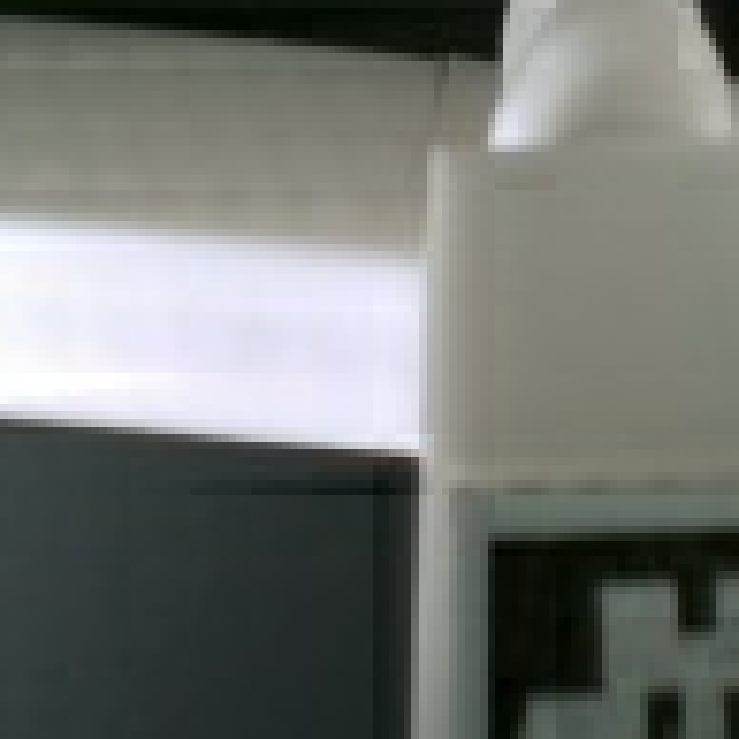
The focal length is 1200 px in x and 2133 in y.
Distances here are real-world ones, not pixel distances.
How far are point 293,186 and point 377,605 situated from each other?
0.232ft

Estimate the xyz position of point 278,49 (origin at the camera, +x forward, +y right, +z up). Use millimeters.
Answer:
(192, -13, 27)

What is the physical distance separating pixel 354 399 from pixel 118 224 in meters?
0.034

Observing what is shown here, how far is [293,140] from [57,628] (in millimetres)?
97

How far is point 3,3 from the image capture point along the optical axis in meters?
0.199

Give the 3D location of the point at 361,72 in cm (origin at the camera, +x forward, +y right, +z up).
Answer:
(18.8, -0.1, 2.5)

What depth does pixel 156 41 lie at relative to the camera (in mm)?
193

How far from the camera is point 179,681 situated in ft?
0.817

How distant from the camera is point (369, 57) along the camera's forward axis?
189 millimetres

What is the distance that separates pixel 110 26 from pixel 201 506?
56 millimetres

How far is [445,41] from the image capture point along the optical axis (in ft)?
0.615

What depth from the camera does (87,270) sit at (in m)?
0.175

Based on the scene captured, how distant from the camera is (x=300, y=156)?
0.179m

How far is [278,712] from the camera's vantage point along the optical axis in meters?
0.248

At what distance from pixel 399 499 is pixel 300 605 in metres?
0.026

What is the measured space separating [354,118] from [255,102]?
0.048 ft

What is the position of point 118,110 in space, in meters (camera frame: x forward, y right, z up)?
(0.185, -0.036, 0.021)

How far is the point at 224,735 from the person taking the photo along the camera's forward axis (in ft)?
0.830
